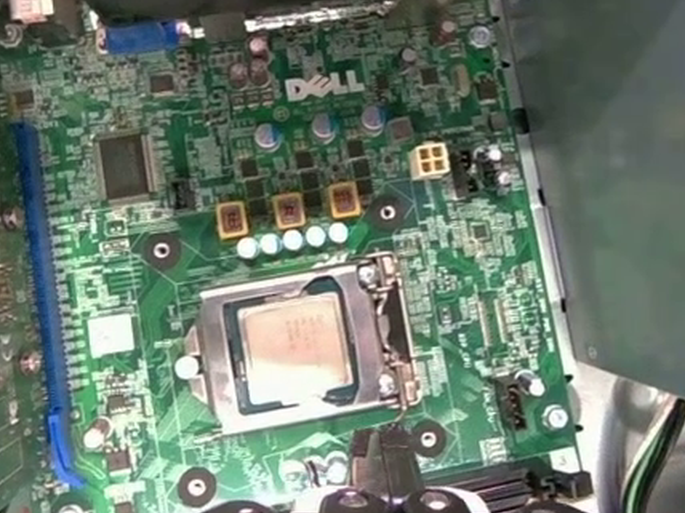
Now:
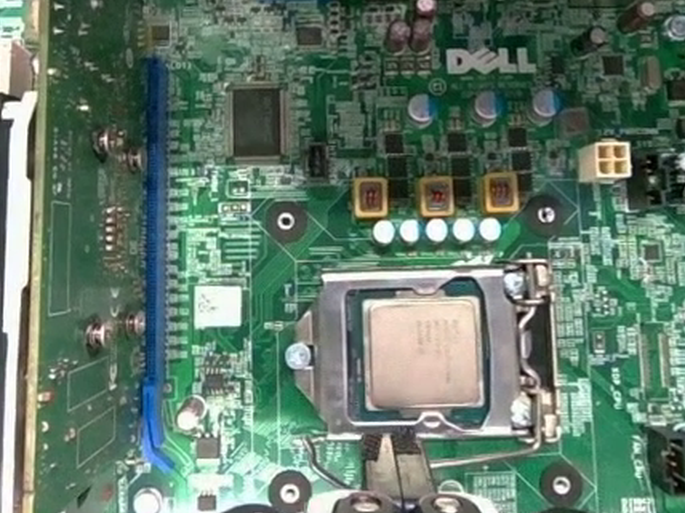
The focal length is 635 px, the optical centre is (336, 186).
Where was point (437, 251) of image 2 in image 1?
[298, 257]
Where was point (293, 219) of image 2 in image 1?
[168, 248]
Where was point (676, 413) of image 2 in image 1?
[515, 362]
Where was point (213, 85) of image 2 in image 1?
[81, 138]
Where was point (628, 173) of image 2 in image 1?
[447, 169]
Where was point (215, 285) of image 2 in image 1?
[105, 316]
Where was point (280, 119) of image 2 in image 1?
[145, 161]
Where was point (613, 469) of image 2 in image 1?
[470, 418]
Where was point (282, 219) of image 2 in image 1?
[158, 249]
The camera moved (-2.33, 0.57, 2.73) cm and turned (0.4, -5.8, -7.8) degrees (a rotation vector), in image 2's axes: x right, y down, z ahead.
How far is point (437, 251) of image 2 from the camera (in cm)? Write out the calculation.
Same point in image 1: (298, 257)
Lens distortion: small
Corrected for the turn = (298, 257) rotated by (-0.4, 5.8, 7.8) degrees = (353, 260)
Shift in x = 353 - 437 = -84 px
Pixels from centre = 353 - 336 = 17 px
Depth = (focal length * move right - pixels from centre * move ahead) / shift = (635 * (-2.33) - 17 * 2.73) / (-84) = (-1479.55 - 46.41) / (-84) = -1525.96 / (-84) = 18.2 cm
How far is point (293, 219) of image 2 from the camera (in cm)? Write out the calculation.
Same point in image 1: (168, 248)
Lens distortion: small
Corrected for the turn = (168, 248) rotated by (-0.4, 5.8, 7.8) degrees = (228, 232)
Shift in x = 228 - 293 = -65 px
Pixels from centre = 228 - 336 = -108 px
Depth = (focal length * move right - pixels from centre * move ahead) / shift = (635 * (-2.33) - (-108) * 2.73) / (-65) = (-1479.55 - (-294.84)) / (-65) = -1184.71 / (-65) = 18.2 cm
